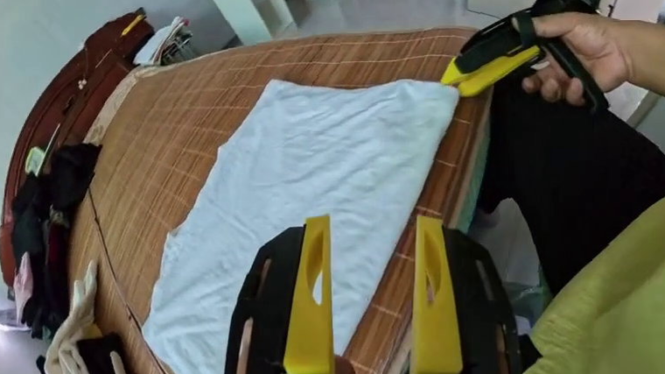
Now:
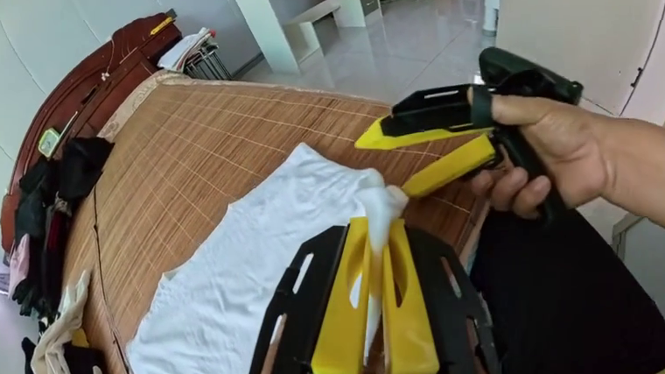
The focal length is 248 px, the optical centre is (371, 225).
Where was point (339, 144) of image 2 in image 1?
[342, 68]
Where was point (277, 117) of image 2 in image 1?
[276, 62]
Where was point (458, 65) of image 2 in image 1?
[434, 20]
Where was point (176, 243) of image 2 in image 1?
[187, 191]
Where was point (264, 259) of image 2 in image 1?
[288, 167]
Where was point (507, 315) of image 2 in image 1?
[531, 178]
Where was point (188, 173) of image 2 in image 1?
[190, 131]
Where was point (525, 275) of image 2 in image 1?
[538, 138]
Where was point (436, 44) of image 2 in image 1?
[409, 3]
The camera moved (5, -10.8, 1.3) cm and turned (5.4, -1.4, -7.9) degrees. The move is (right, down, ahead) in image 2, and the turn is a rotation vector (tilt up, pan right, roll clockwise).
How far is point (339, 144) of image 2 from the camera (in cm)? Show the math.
Same point in image 1: (342, 68)
Lens distortion: too large to triangulate
Depth by eye ~ 40.0 cm
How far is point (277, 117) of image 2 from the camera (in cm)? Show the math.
Same point in image 1: (276, 62)
Lens distortion: too large to triangulate
Depth by eye ~ 48.8 cm
